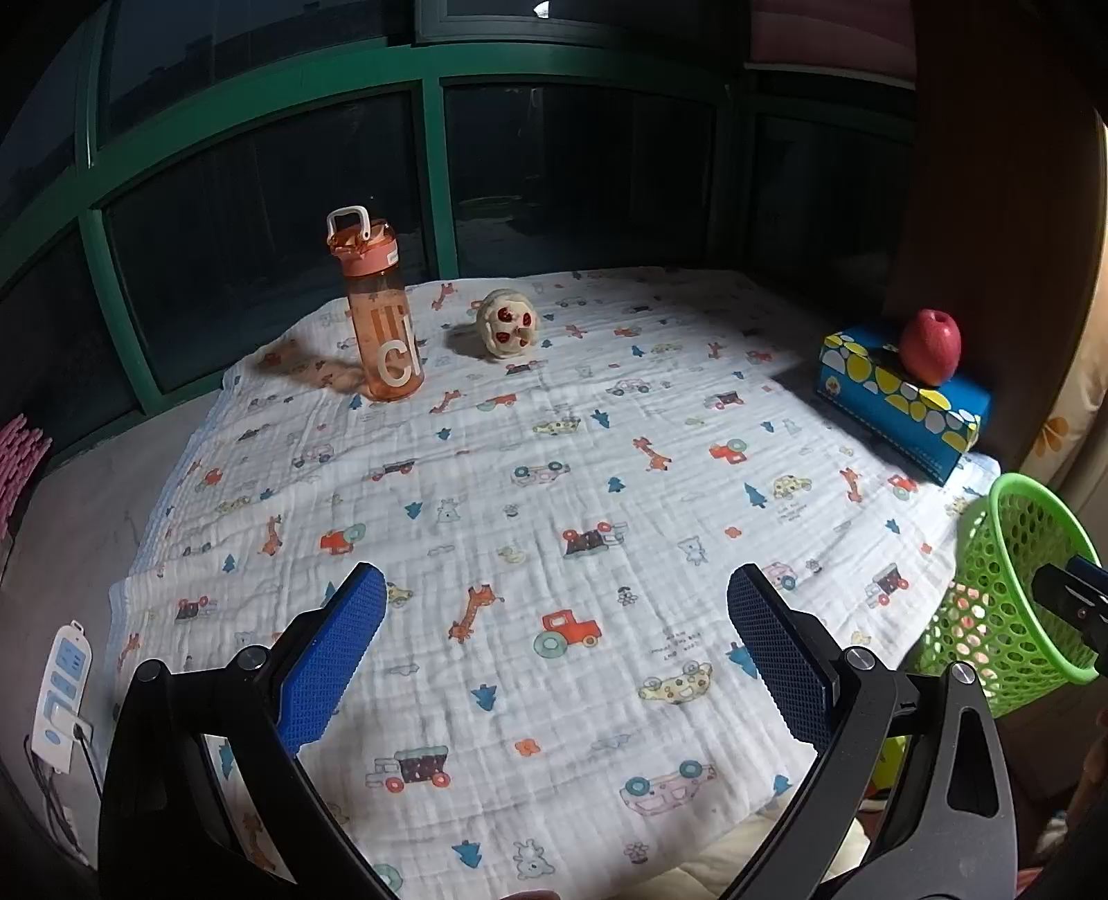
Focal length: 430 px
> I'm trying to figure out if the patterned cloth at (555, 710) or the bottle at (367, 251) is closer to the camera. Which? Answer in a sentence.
For the patterned cloth at (555, 710) versus the bottle at (367, 251), closer to the camera is the patterned cloth.
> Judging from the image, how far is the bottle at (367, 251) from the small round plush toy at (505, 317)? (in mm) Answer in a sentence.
In the real scene, the bottle at (367, 251) and the small round plush toy at (505, 317) are separated by 196 mm, point to point.
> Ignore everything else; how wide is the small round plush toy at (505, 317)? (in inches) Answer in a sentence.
From the image, the width of the small round plush toy at (505, 317) is estimated at 3.0 in.
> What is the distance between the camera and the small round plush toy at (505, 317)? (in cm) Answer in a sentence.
The small round plush toy at (505, 317) lies at roughly 51.6 cm from the camera.
